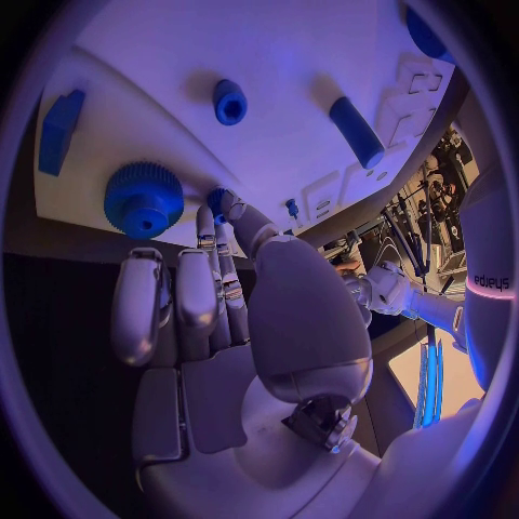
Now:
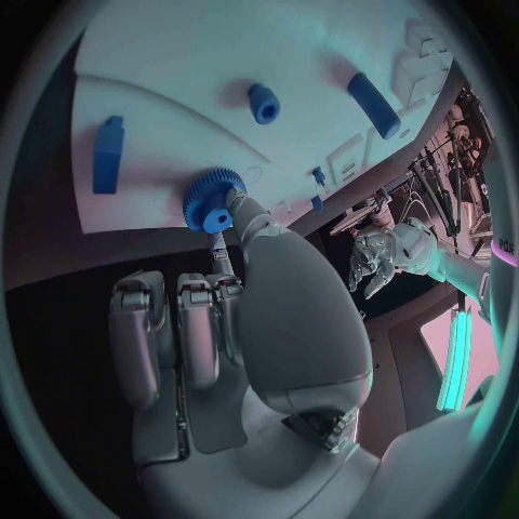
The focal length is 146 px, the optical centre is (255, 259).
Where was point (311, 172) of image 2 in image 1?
[285, 203]
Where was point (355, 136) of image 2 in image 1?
[332, 172]
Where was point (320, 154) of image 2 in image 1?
[296, 185]
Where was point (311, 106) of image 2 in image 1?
[290, 127]
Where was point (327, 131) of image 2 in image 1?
[304, 160]
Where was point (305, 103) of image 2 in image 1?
[283, 121]
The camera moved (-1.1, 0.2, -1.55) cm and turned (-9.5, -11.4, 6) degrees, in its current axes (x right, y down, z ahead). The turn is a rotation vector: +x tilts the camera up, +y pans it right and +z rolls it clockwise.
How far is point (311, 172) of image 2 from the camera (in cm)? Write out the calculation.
In image 1: (285, 203)
Lens distortion: too large to triangulate
Depth ≈ 18.0 cm
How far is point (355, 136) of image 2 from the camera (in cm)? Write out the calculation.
In image 1: (332, 172)
Lens distortion: too large to triangulate
Depth ≈ 13.0 cm
